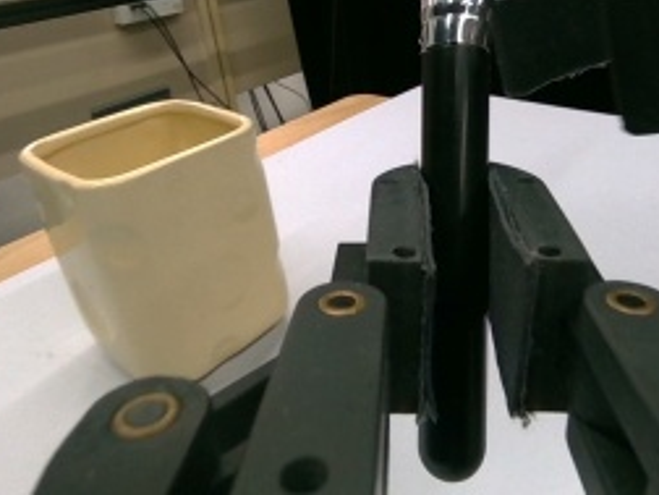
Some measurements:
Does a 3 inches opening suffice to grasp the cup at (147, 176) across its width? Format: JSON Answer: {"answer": false}
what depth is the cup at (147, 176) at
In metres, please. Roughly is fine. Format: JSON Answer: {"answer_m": 0.21}
